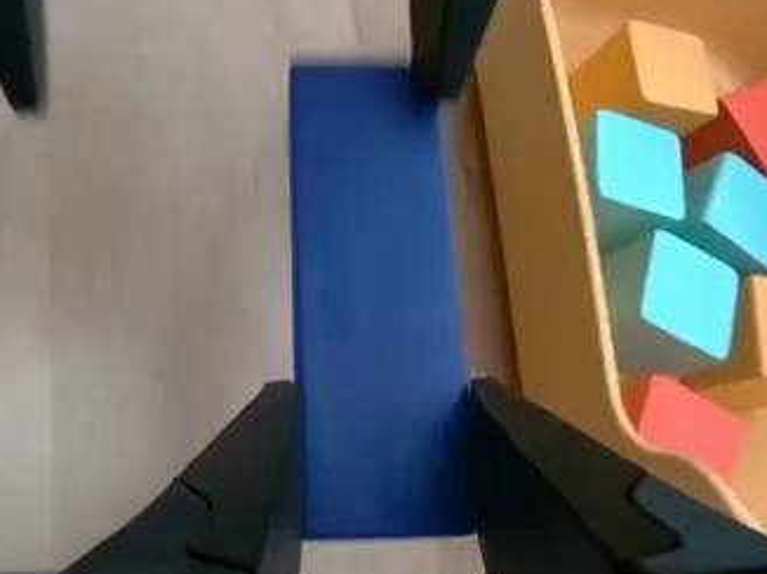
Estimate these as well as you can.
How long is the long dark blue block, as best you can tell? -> About 7.3 cm.
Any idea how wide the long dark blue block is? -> About 2.4 cm.
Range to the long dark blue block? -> About 10.9 cm.
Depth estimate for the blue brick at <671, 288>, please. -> About 20.7 cm.
